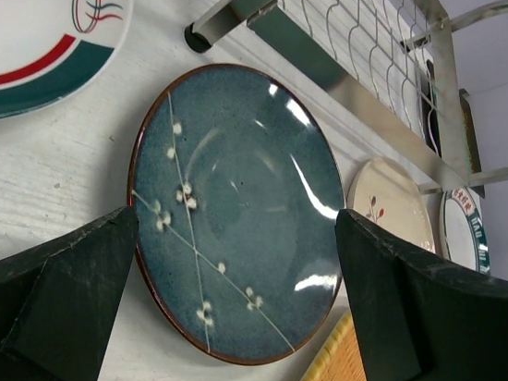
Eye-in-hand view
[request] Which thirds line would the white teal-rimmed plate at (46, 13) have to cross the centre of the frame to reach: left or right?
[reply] right
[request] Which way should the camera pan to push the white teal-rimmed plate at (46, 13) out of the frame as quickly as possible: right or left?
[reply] right
